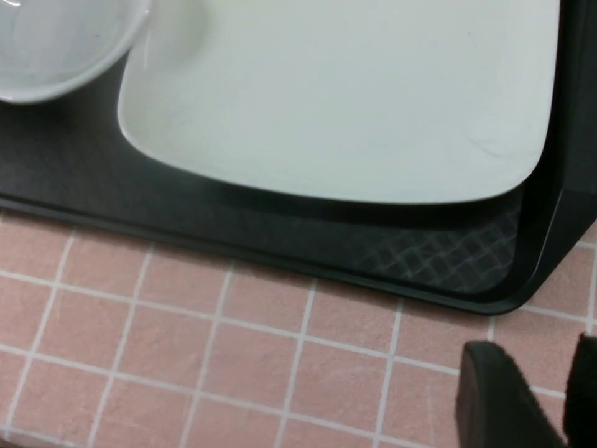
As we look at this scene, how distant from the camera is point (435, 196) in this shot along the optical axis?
0.30m

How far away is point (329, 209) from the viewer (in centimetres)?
32.7

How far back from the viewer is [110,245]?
34.0 cm

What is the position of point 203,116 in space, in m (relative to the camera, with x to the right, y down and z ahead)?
(-0.057, -0.066, 0.348)

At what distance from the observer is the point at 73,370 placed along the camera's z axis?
32.2 cm

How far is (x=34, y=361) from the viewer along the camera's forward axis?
0.33 meters

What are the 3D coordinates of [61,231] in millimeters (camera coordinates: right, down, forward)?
(-141, 5, 346)

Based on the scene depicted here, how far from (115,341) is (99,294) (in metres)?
0.03

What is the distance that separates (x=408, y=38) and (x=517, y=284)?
163mm

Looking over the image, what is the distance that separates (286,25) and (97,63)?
0.12 meters

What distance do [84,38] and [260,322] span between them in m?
0.22

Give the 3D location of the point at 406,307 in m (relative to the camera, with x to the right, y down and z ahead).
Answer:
(0.060, 0.046, 0.309)

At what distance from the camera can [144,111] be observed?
339mm

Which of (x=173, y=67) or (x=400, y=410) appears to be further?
(x=173, y=67)

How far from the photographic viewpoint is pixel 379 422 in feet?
0.96

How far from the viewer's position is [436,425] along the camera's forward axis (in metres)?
0.29

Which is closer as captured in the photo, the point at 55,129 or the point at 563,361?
the point at 563,361

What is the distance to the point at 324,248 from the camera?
1.056 ft

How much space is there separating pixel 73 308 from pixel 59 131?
0.11 m

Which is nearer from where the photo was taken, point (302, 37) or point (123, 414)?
point (123, 414)

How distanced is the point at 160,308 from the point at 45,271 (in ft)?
0.24
